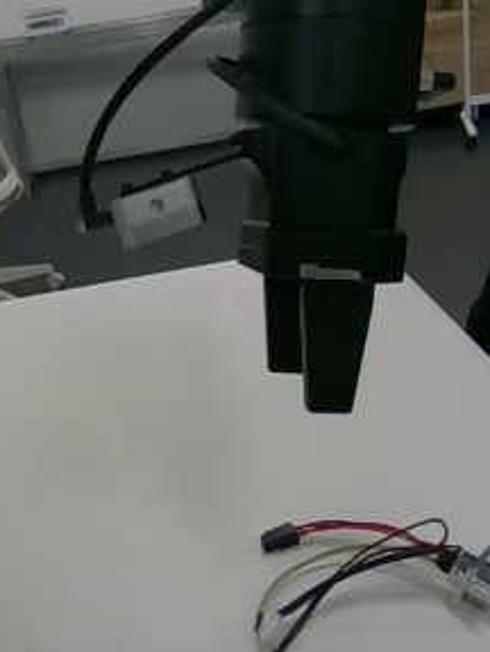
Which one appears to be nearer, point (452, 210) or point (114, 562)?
point (114, 562)

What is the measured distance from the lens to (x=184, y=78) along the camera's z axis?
499.3 centimetres

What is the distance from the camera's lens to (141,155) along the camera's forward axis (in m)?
5.096

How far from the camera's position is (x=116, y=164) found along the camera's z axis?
5.019m

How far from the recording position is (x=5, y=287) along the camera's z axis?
3.231 metres

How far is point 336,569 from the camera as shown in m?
0.589

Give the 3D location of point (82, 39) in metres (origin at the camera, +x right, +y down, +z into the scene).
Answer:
(-0.874, -1.531, 4.844)

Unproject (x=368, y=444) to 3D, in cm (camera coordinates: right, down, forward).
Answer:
(10.1, 9.8, 73.7)

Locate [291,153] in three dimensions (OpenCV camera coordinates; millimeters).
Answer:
(20, -76, 403)

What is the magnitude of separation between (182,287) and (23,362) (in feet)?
0.810

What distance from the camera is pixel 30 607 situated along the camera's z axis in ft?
1.932

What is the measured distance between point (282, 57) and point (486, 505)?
0.374 m

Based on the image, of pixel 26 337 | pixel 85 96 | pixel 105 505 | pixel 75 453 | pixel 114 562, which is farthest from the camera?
pixel 85 96

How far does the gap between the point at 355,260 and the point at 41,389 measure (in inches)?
22.91

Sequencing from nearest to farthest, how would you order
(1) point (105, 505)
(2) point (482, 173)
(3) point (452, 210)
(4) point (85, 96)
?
1. (1) point (105, 505)
2. (3) point (452, 210)
3. (2) point (482, 173)
4. (4) point (85, 96)

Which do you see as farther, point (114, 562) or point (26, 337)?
point (26, 337)

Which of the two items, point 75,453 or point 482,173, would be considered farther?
point 482,173

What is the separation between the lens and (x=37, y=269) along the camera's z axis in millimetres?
3308

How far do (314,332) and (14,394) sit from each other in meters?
0.578

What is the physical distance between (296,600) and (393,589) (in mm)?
63

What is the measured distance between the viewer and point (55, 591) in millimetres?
602

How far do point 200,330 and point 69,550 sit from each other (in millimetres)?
406

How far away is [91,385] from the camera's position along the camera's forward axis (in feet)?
2.980
